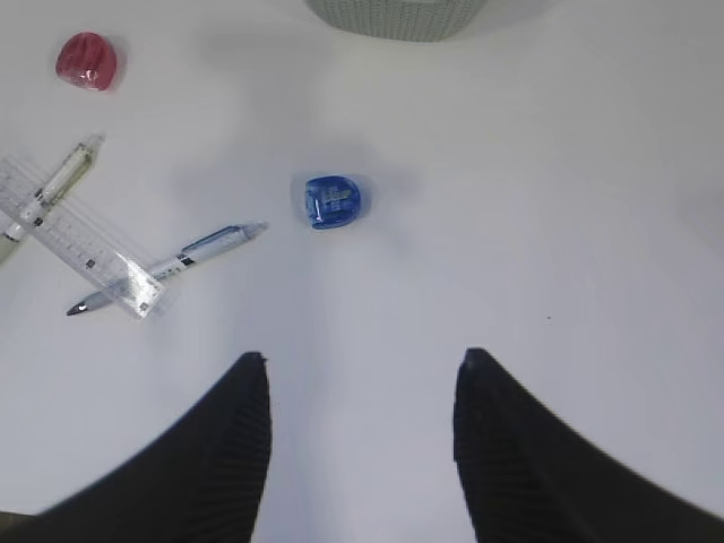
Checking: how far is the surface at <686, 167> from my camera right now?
about 0.420 metres
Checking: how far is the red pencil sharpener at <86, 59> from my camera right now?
about 0.417 metres
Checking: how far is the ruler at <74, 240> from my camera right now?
about 0.413 metres
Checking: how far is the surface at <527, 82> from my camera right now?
about 0.430 metres
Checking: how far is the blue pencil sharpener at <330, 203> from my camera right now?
about 0.399 metres
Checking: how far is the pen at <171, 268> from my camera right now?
about 0.402 metres
